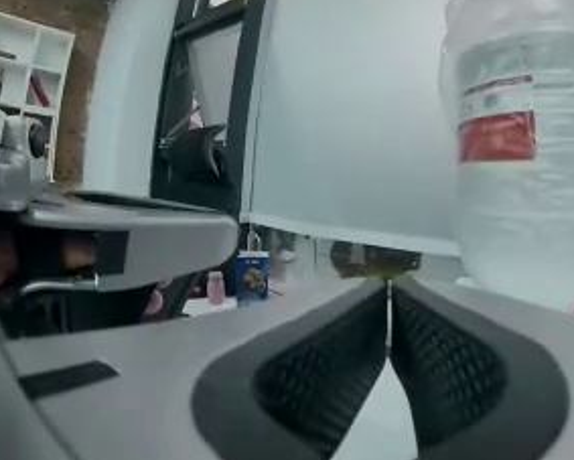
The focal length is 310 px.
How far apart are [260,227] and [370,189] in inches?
26.80

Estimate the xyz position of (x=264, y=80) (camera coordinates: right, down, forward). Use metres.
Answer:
(-0.139, -0.702, 1.388)

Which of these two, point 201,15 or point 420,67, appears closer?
point 420,67

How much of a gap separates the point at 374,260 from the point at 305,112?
66.5 centimetres

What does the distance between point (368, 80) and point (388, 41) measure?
16.4 centimetres

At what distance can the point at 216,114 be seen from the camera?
173.7 cm

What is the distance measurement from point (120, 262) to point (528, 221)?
344mm

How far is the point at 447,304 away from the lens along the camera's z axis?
8.6 cm

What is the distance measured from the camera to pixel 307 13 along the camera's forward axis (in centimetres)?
114.8

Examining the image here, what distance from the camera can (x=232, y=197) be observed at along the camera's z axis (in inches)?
32.89

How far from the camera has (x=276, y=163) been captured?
4.571 ft

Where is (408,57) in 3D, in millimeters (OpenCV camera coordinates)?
(394, -575, 863)

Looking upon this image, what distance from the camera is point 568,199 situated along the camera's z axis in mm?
232

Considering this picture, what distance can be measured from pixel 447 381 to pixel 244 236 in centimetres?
150.1

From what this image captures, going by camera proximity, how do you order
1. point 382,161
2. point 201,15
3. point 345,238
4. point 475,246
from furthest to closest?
point 201,15, point 345,238, point 382,161, point 475,246

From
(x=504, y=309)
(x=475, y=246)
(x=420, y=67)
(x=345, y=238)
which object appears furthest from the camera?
(x=345, y=238)

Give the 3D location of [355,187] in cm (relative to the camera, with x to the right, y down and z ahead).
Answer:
(24.8, -15.0, 111.3)

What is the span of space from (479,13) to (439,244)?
2.568 ft

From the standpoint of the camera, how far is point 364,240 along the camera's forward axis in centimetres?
112.6

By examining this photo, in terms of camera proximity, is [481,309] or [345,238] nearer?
[481,309]

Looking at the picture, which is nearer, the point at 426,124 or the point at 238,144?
the point at 426,124

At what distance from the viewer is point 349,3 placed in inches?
38.80

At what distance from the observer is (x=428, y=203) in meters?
0.922
